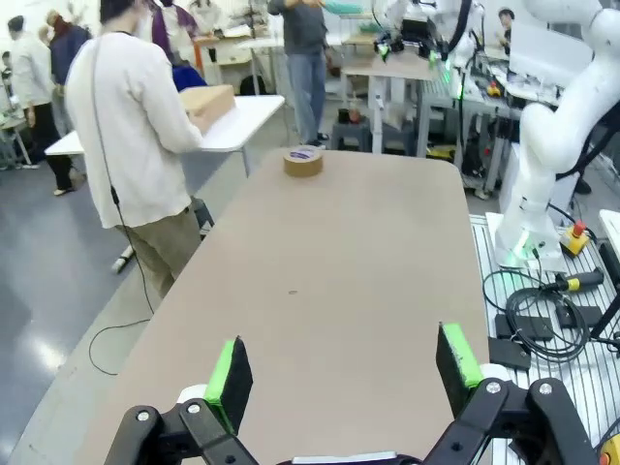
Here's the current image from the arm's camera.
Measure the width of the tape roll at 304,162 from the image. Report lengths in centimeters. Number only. 10.5
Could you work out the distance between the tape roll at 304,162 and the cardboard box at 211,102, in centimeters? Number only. 64.4
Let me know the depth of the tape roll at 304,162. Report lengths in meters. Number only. 0.944
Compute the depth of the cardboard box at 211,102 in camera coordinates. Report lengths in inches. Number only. 52.2
